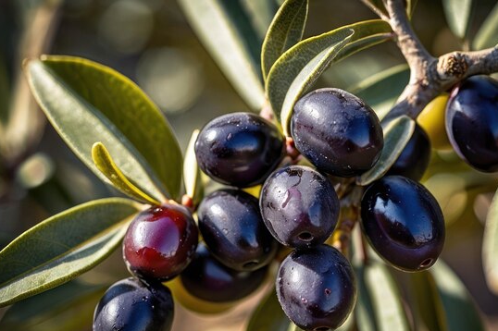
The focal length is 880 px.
What distance is the leaf seen at <108, 121> from the camera at?
8.1 in

distance from camera to the olive cluster seen at <297, 214>?
6.5 in

Check whether the dark purple olive seen at <485, 124> lies at a greater depth than the spot at <237, 58>. Yes or no?
no

What distance separates the spot at <393, 32> from the camera?
7.6 in

Depth estimate for the spot at <73, 221>, please.
7.5 in

What is the Euclidean distance between the spot at <366, 140> and the olive cluster seen at <297, 214>?
0.8 in

